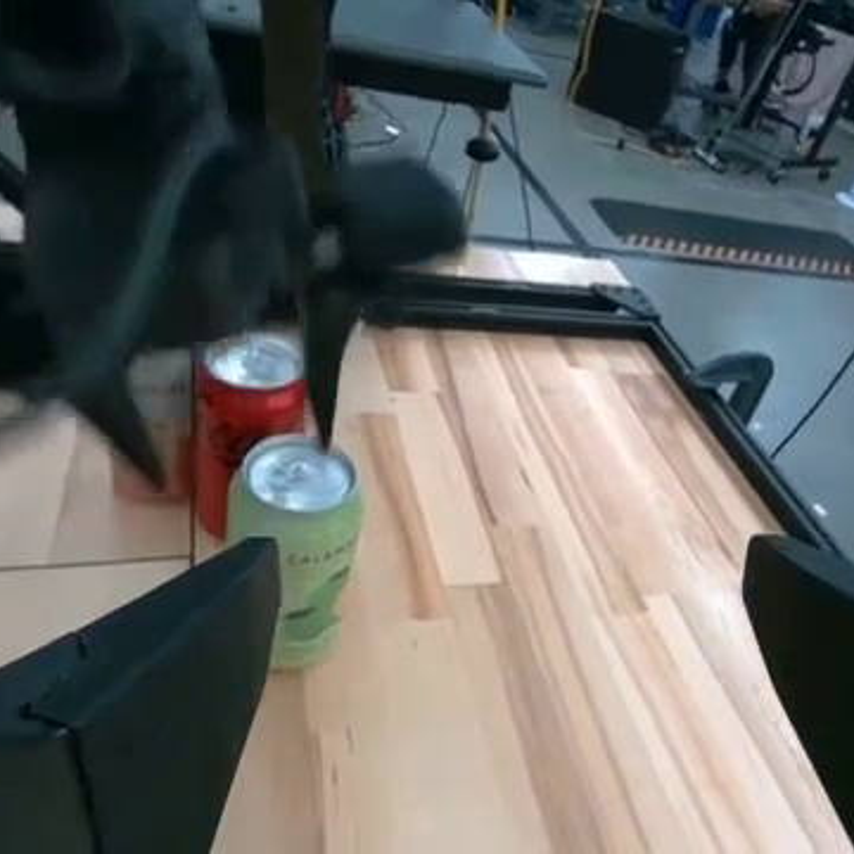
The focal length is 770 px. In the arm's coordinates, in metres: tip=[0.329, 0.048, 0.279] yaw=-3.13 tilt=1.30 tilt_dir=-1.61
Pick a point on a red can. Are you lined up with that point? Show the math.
Red can: at (247, 409)
Spot straight below the gripper: below the picture
Error right in the picture: about -0.090 m
Error up in the picture: about 0.266 m
Picture right, in the arm's axes = (cos(yaw), sin(yaw)) = (cos(-3.13), sin(-3.13)) = (-1.000, -0.012)
Picture up, in the arm's axes = (-sin(yaw), cos(yaw)) = (0.012, -1.000)
Move = error right * picture right + error up * picture up = -0.090 * (-1.000, -0.012) + 0.266 * (0.012, -1.000) = (0.093, -0.265) m
Target = tip + move = (0.329, 0.048) + (0.093, -0.265) = (0.422, -0.217) m
Distance to move = sqrt(0.093^2 + (-0.265)^2) = 0.281 m
Lined up (within 0.02 m)? 0.281 >= 0.02, so no
